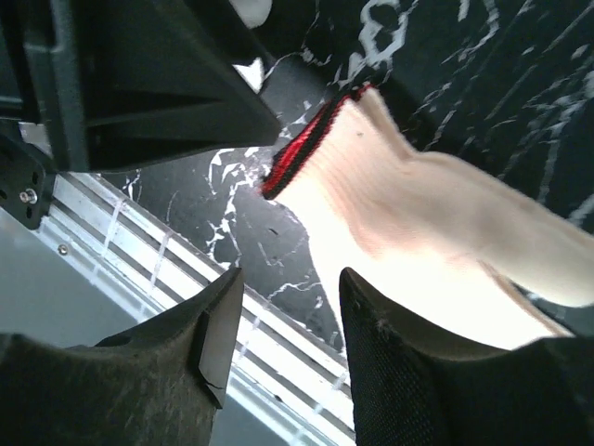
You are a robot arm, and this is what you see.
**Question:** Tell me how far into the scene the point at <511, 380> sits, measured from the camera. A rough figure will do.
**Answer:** 4 centimeters

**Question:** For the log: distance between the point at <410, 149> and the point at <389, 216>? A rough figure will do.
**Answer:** 4 centimeters

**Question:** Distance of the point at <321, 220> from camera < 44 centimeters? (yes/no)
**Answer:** yes

